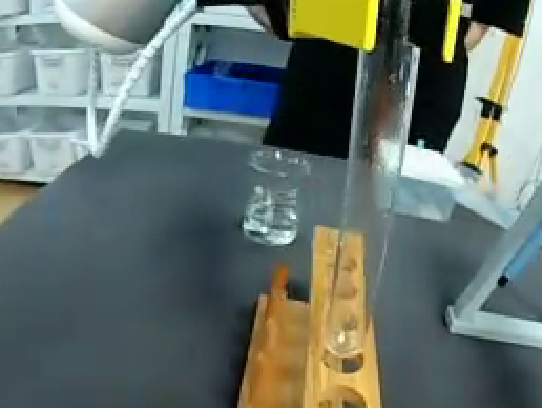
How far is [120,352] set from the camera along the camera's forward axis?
0.963 ft

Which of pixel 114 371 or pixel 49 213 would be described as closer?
pixel 114 371

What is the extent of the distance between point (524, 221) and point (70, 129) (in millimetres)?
2186

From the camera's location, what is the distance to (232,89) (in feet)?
5.941

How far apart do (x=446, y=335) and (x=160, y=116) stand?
1.800 m

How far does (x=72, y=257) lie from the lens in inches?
15.51

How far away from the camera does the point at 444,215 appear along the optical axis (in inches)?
23.24

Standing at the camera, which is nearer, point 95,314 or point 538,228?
point 538,228

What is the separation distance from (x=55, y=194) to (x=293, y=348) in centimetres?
37.3

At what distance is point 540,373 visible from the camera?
0.327 metres

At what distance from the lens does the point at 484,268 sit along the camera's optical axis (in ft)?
1.174

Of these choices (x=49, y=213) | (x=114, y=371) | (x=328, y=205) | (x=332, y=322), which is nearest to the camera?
(x=332, y=322)

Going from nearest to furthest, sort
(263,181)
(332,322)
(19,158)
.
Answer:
(332,322) → (263,181) → (19,158)

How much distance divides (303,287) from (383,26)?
0.974 feet

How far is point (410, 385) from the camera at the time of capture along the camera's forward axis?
300 mm

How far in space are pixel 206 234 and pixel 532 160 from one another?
97.30 inches

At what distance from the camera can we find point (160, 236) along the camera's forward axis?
45.1 cm

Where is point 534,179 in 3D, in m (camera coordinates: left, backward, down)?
(-1.579, -2.352, -0.217)

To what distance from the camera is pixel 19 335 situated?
0.291 metres

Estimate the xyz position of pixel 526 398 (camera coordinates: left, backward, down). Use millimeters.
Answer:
(-214, -296, 150)

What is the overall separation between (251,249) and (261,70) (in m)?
1.941

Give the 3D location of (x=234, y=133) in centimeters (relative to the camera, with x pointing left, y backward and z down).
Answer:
(18.5, -224.9, -36.3)

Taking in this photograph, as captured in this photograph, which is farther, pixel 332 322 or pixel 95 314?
pixel 95 314
